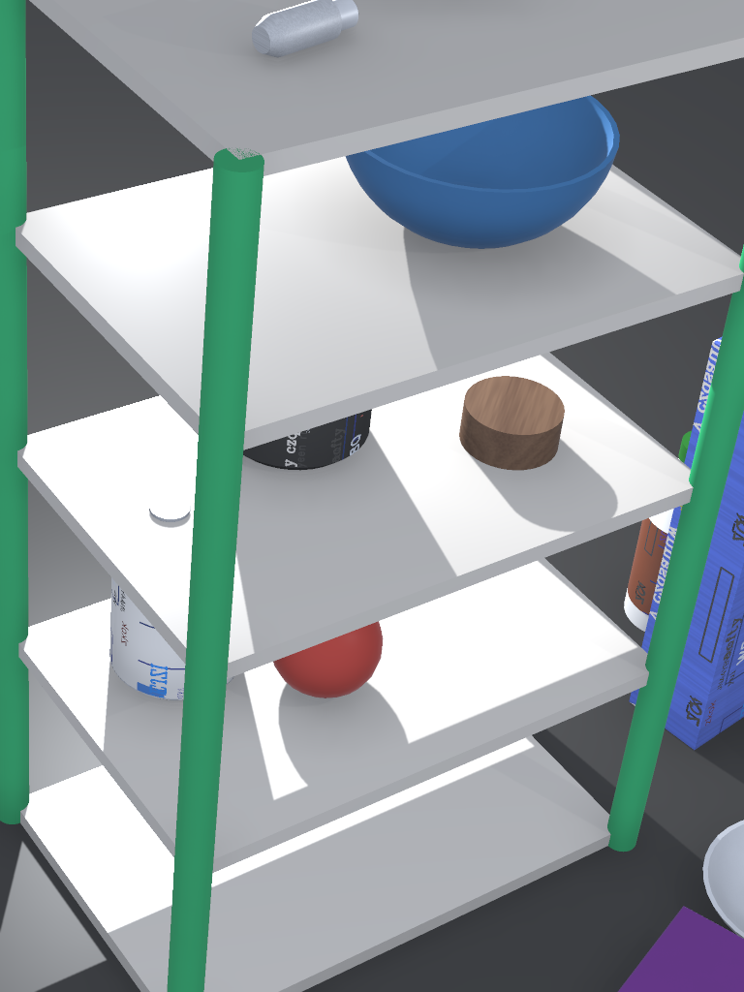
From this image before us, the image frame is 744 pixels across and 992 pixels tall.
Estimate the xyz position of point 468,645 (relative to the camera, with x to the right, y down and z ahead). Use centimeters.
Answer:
(5.6, 8.7, 123.2)

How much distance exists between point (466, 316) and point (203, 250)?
5.23 inches

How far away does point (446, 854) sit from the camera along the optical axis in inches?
50.59

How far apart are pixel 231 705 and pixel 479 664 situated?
0.148m

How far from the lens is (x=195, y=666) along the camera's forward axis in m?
0.982

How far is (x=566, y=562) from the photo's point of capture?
5.033 ft

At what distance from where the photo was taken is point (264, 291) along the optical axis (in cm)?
100.8

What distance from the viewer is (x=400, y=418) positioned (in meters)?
1.170

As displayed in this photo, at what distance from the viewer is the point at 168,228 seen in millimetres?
1045

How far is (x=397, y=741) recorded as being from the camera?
1164mm

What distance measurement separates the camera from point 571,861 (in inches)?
51.26

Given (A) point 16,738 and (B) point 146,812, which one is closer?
(B) point 146,812

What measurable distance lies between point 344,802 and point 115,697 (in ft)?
0.473

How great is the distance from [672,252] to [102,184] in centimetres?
92.3

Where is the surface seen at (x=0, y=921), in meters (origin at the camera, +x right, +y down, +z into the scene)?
(-0.214, 0.245, 1.225)

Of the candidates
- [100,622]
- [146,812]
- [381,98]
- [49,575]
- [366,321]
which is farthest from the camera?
[49,575]

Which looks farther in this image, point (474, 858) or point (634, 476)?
point (474, 858)
